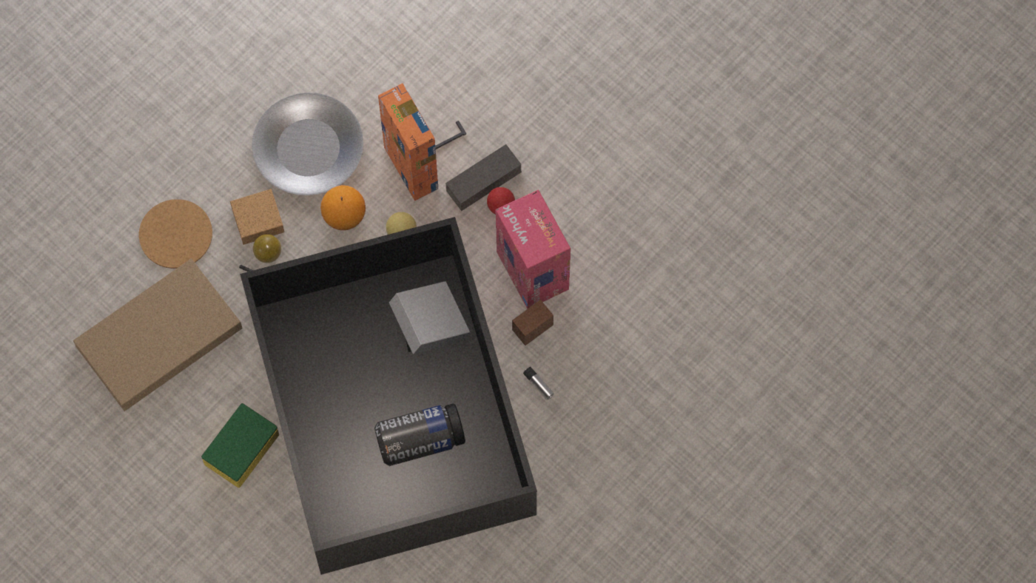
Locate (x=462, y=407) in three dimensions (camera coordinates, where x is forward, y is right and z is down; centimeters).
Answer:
(388.0, -7.6, 15.8)

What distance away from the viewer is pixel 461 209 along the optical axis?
3974mm

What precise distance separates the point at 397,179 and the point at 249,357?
0.331 metres

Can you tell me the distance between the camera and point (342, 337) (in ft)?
12.845

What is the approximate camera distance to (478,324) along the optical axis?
150.87 inches

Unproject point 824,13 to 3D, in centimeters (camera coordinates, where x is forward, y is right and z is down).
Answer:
(408.6, 44.0, -39.9)

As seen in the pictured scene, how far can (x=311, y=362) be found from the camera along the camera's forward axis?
3.903 m

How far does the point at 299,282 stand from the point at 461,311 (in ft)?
0.745

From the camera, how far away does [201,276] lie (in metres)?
3.919

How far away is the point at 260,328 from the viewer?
379.6cm

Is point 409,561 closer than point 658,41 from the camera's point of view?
Yes

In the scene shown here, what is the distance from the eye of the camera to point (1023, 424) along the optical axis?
152.49 inches

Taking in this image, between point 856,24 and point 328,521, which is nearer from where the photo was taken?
point 328,521

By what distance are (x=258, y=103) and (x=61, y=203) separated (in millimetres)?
312

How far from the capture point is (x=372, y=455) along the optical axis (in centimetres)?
385.7

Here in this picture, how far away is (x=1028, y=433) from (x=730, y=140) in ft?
1.918
